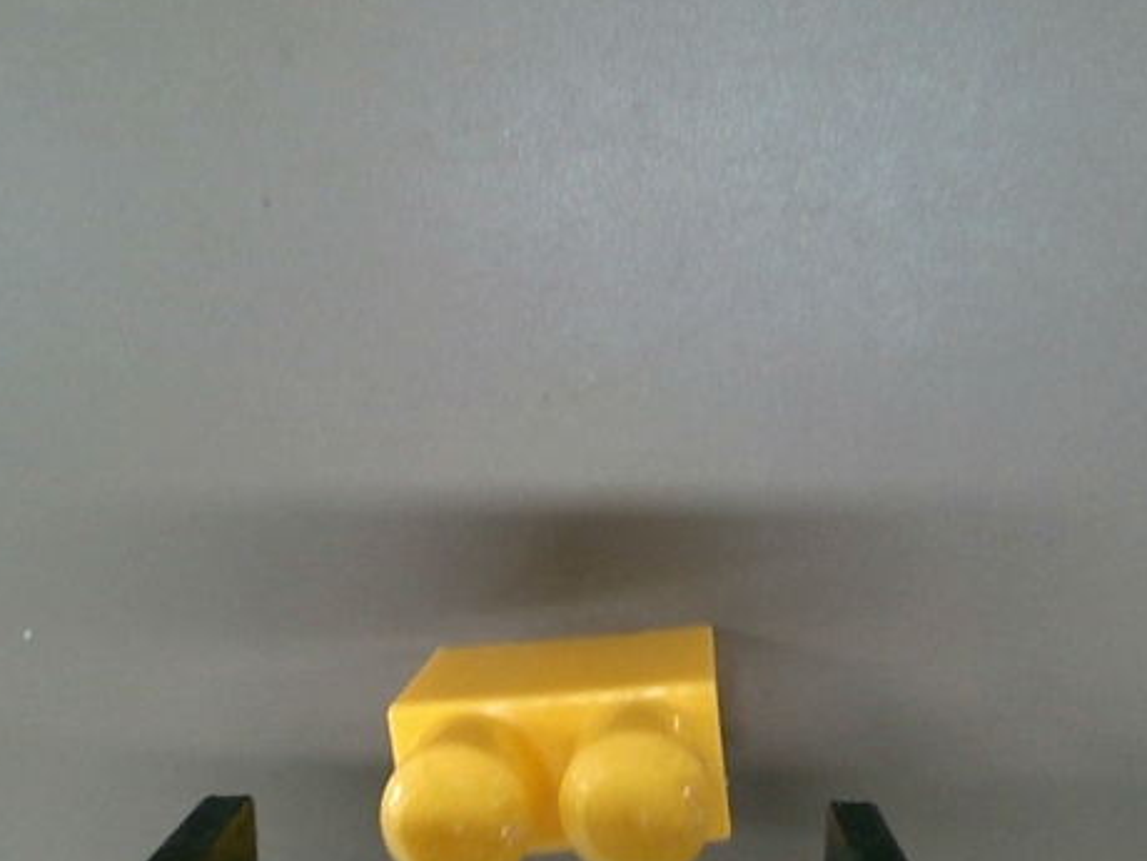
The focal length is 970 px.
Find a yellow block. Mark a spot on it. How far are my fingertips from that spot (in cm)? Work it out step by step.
Where the fingertips would meet: at (545, 823), depth ≈ 16.4 cm
Yellow block: at (567, 744), depth ≈ 17.6 cm
Forward = object depth - fingertip depth = 17.6 - 16.4 = 1.2 cm
Right of the fingertips ≈ 0.3 cm
Down from the fingertips ≈ -1.0 cm
Total distance = √(forward² + right² + down²) = √(1.2² + 0.3² + (-1.0)²) = 1.6 cm
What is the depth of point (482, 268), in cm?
20.7
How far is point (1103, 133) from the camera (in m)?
0.196
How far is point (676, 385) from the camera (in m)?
0.207
